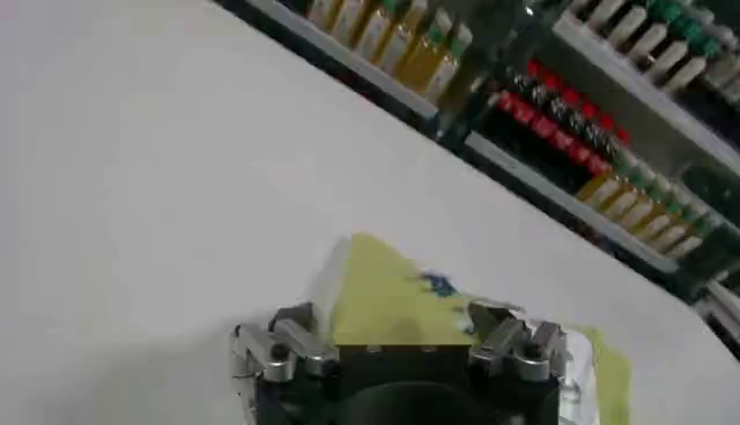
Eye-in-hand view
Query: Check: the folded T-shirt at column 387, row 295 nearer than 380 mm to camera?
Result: yes
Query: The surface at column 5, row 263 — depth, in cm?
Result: The depth is 16.0 cm.
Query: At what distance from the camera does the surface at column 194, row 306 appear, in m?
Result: Maybe 0.192 m.
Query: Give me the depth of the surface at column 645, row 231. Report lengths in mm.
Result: Depth: 1240 mm.
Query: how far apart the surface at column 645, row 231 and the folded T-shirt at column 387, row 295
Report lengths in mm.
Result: The distance is about 1306 mm.
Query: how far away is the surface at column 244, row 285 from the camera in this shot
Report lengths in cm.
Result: It's 21.8 cm away.
